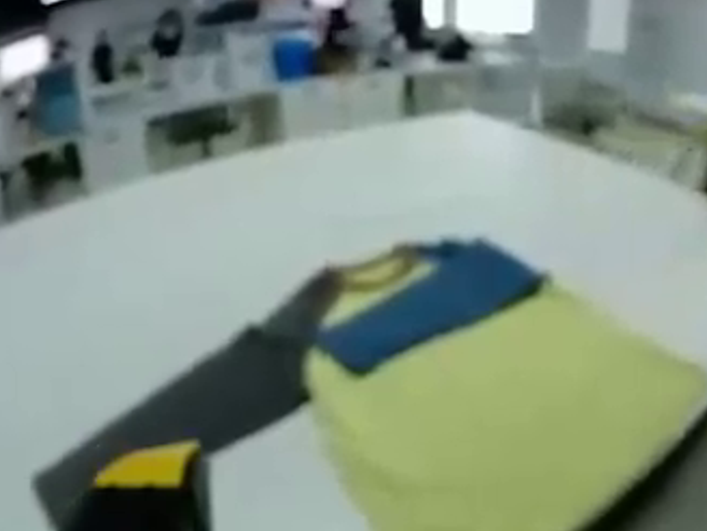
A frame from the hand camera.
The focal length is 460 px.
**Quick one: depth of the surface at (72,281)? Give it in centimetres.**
69.0 cm

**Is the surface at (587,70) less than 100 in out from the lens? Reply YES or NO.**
NO

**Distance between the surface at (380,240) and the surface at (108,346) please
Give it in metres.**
0.435 m

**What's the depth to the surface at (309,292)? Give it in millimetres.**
596 mm

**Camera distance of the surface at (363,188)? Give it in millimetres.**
916 mm

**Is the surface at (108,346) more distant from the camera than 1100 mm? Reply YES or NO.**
NO

